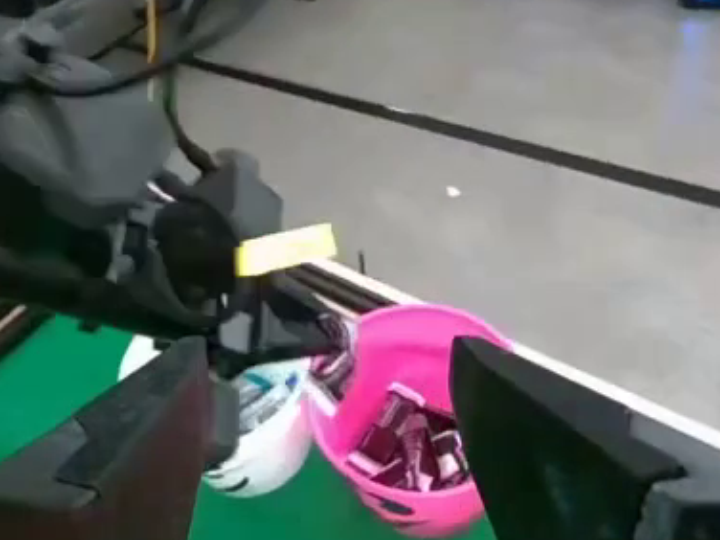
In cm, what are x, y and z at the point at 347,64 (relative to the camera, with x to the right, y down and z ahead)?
(-5.8, -87.0, 262.9)

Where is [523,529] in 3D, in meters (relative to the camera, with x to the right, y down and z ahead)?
(0.021, 0.034, 0.087)

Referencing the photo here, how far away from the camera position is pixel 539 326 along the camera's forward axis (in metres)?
1.628

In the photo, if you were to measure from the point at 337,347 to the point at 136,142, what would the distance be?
185 millimetres

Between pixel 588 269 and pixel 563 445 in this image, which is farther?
pixel 588 269

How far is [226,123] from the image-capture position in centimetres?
245.1

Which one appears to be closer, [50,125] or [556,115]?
[50,125]

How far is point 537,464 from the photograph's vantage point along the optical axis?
0.082 m

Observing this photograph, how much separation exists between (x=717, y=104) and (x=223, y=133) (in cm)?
170.2

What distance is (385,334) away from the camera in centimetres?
48.4

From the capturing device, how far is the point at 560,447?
77mm

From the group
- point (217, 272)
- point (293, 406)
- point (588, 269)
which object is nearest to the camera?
point (217, 272)

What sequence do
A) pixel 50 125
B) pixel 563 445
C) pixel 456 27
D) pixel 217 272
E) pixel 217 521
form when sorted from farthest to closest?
pixel 456 27 > pixel 217 521 > pixel 217 272 > pixel 50 125 > pixel 563 445

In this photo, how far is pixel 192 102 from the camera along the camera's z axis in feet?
8.567

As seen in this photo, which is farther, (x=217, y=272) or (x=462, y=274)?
(x=462, y=274)

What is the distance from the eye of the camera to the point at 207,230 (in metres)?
0.274

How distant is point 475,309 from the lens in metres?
1.689

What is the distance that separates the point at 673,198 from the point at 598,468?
2004 millimetres

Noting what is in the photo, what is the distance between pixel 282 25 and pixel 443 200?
1.509m

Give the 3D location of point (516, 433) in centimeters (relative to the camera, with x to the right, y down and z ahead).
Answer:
(2.1, 2.2, 8.7)

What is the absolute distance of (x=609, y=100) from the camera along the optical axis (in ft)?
7.287

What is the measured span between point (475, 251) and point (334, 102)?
97.5 cm

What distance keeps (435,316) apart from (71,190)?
0.310 m
